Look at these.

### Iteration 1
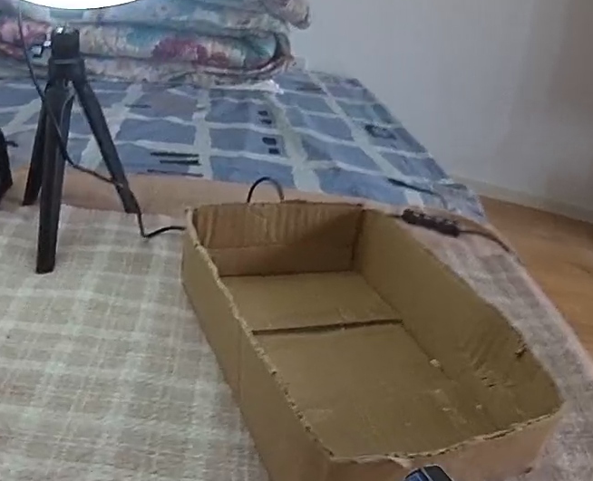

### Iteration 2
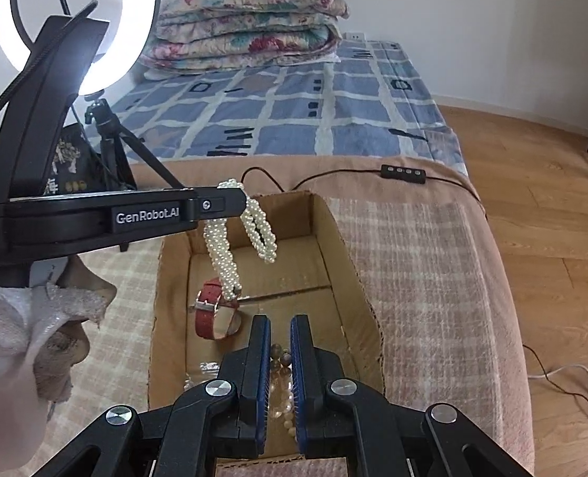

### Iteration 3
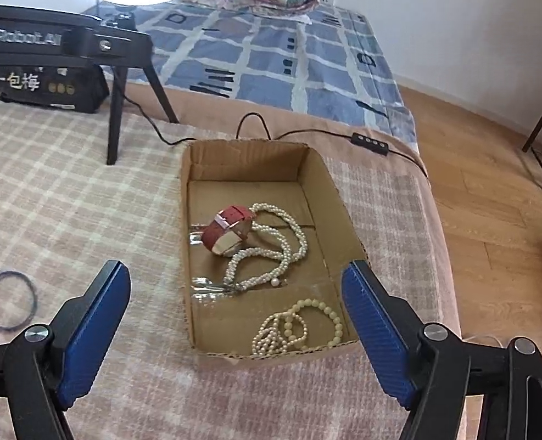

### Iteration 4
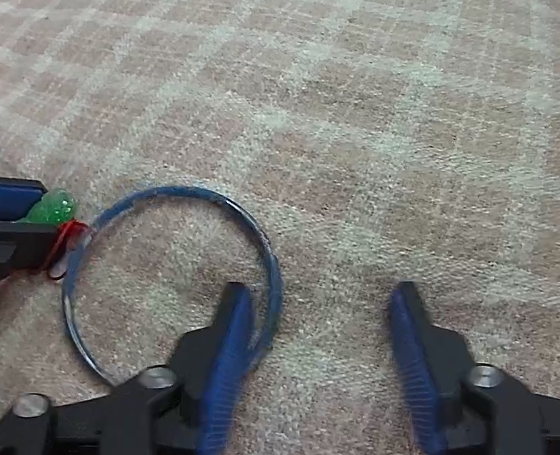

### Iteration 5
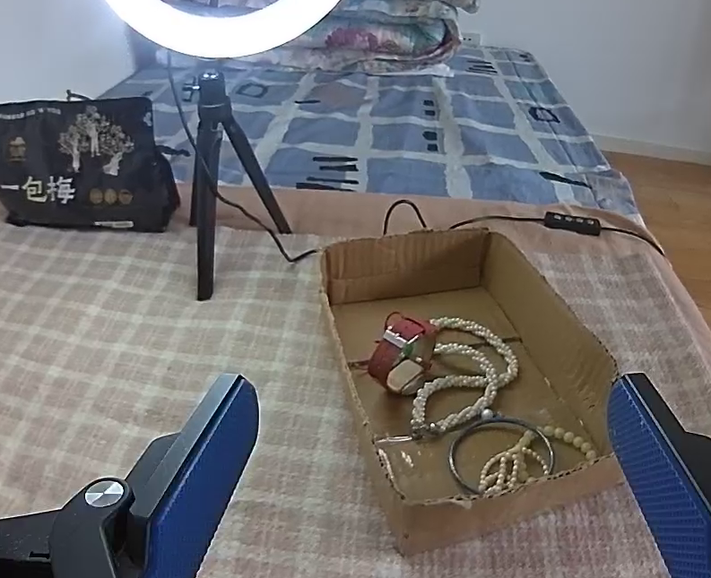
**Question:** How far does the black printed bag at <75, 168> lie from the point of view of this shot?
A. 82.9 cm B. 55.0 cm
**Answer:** B

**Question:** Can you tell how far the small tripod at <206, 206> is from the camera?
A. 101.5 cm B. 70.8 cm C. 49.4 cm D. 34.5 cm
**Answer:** C

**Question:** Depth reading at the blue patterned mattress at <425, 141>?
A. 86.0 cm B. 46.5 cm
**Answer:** A

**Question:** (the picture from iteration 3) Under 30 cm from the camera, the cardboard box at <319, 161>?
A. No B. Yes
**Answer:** A

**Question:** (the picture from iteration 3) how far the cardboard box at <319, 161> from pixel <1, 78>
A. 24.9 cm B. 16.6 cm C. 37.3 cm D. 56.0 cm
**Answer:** D

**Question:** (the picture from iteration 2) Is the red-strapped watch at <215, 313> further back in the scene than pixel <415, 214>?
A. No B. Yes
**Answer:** A

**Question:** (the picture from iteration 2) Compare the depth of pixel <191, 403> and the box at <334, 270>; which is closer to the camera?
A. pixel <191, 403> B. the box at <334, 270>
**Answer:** A

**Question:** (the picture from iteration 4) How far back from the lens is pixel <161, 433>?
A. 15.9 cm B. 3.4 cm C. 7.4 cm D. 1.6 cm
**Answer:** C

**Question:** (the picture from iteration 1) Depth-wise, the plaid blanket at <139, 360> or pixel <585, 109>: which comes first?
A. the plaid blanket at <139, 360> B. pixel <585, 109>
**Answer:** A

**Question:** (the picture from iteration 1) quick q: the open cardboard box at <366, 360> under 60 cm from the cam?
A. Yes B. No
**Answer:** A

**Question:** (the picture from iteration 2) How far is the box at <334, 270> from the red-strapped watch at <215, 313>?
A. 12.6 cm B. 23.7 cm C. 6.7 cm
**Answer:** A

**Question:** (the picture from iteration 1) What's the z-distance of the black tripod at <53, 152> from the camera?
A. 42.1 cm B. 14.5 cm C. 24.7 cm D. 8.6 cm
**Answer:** A

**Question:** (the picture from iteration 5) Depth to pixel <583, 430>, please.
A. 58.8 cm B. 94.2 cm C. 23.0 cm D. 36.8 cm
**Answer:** D

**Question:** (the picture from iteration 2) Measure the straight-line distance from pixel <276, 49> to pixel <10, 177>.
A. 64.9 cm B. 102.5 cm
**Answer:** B

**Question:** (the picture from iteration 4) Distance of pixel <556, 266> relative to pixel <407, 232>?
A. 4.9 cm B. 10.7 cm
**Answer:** A

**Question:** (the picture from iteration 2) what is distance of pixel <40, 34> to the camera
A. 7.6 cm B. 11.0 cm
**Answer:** A

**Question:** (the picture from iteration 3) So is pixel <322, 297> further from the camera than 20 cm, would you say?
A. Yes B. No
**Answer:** A

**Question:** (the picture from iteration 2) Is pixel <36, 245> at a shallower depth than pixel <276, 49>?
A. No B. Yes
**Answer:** B

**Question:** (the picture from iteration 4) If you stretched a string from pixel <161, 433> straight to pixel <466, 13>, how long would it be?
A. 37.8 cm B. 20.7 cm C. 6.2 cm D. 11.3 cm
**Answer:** B

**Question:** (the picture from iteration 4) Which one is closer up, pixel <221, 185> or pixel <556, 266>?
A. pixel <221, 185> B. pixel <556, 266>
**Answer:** B

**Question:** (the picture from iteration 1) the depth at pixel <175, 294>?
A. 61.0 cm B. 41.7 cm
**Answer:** B

